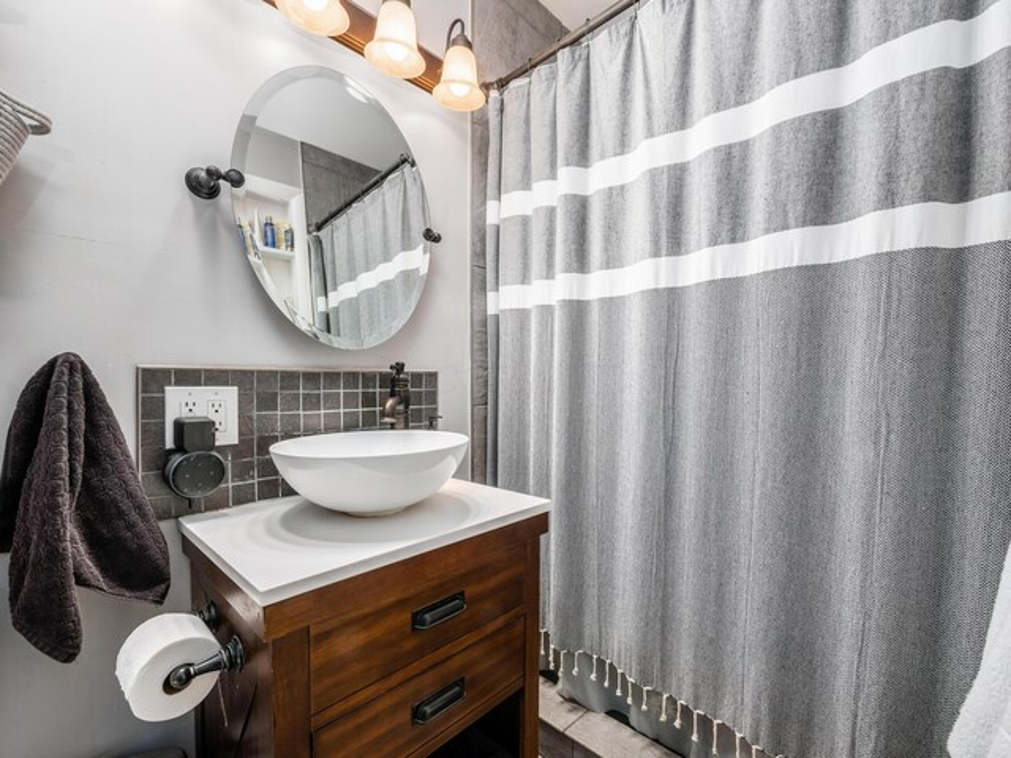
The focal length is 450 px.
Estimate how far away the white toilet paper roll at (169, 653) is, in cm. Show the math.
Endpoints: (167, 612), (167, 721)
Real size ≈ 16.0 cm
Size in the image = 721 − 612 = 109 px
Depth = focal length × real size / size in the image = 450 × 16.0 / 109 = 66.1 cm
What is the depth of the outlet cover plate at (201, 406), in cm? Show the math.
Endpoints: (164, 417), (238, 417)
Real size ≈ 15.2 cm
Size in the image = 238 − 164 = 74 px
Depth = focal length × real size / size in the image = 450 × 15.2 / 74 = 92.4 cm
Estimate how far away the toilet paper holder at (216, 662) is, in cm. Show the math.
Endpoints: (212, 602), (168, 692)
Real size ≈ 15.1 cm
Size in the image = √((212 − 168)² + (692 − 602)²) = 100 px
Depth = focal length × real size / size in the image = 450 × 15.1 / 100 = 68.0 cm
